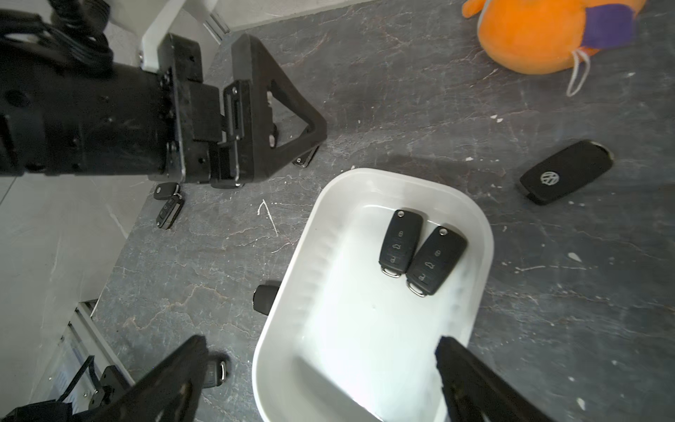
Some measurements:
TCP lateral offset to the three-button flip key at (402, 238) (millimeters; positive means right) = +81
the black car key at (439, 254) distance (gripper tips) (millimeters) = 178
the three-button flip key at (402, 238) distance along gripper axis (millimeters) = 152
